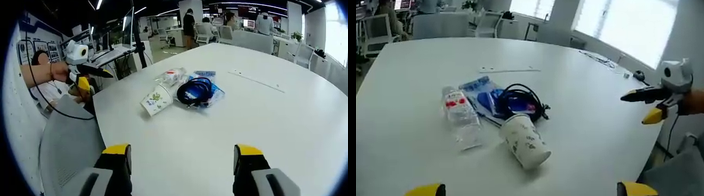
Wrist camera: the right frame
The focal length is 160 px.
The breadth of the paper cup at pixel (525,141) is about 58 millimetres.
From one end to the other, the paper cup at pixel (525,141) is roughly 97 millimetres.
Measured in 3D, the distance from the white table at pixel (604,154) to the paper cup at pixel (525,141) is 229 millimetres.
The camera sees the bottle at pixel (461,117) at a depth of 284 millimetres.
